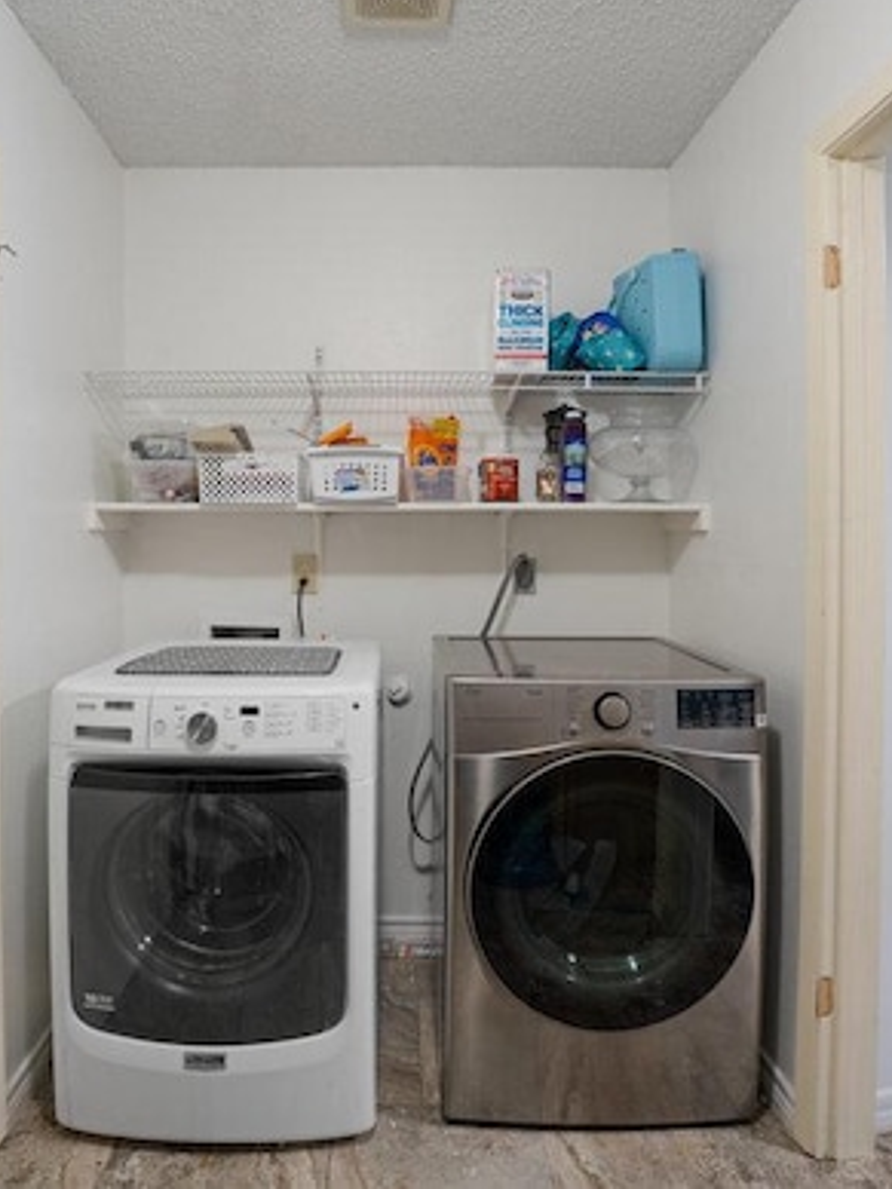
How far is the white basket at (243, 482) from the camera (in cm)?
198.2
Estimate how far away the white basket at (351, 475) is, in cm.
193.6
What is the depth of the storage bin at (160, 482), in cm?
206.6
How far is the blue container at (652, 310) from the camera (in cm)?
196.7
